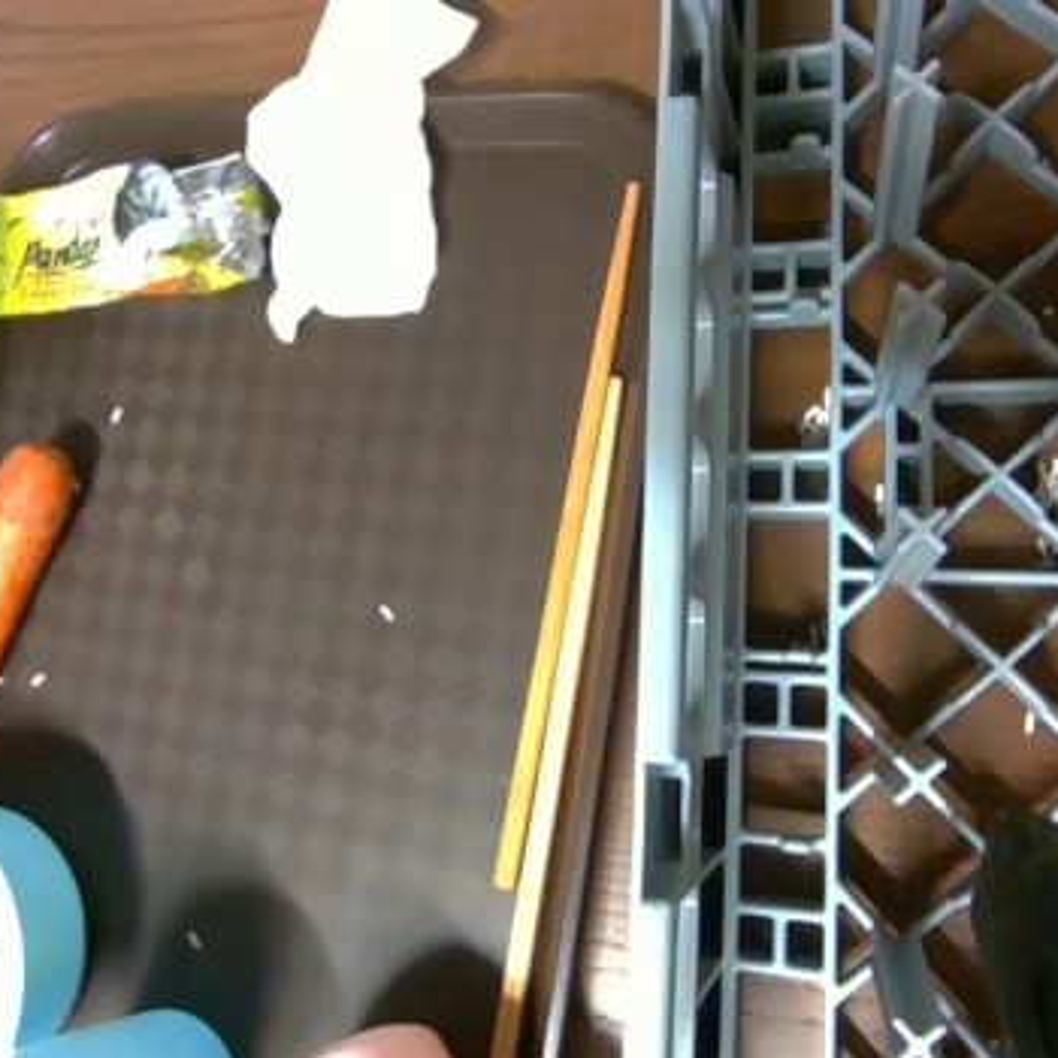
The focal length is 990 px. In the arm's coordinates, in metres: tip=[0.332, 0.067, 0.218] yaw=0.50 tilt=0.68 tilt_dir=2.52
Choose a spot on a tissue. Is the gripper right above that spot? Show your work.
Tissue: pixel (337, 140)
Going straight down, the gripper lands at: (685, 792)
Offset right in the image ≈ -0.127 m
Offset up in the image ≈ 0.223 m
Image right, in the arm's axes = (cos(yaw), sin(yaw)) = (cos(0.50), sin(0.50)) = (0.878, 0.479)
Image up, in the arm's axes = (-sin(yaw), cos(yaw)) = (-0.479, 0.878)
Move = offset right × image right + offset up × image up = -0.127 × (0.878, 0.479) + 0.223 × (-0.479, 0.878) = (-0.218, 0.135) m
Target = tip + move = (0.332, 0.067) + (-0.218, 0.135) = (0.114, 0.202) m
Length of the move = √((-0.218)² + 0.135²) = 0.256 m
Lined up (within 0.02 m)? 0.256 ≥ 0.02, so no
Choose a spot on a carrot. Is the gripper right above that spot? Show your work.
Carrot: pixel (25, 509)
Going straight down, the gripper lands at: (685, 792)
Offset right in the image ≈ -0.256 m
Offset up in the image ≈ 0.093 m
Image right, in the arm's axes = (cos(yaw), sin(yaw)) = (cos(0.50), sin(0.50)) = (0.878, 0.479)
Image up, in the arm's axes = (-sin(yaw), cos(yaw)) = (-0.479, 0.878)
Move = offset right × image right + offset up × image up = -0.256 × (0.878, 0.479) + 0.093 × (-0.479, 0.878) = (-0.269, -0.041) m
Target = tip + move = (0.332, 0.067) + (-0.269, -0.041) = (0.063, 0.026) m
Length of the move = √((-0.269)² + (-0.041)²) = 0.272 m
Lined up (within 0.02 m)? 0.272 ≥ 0.02, so no
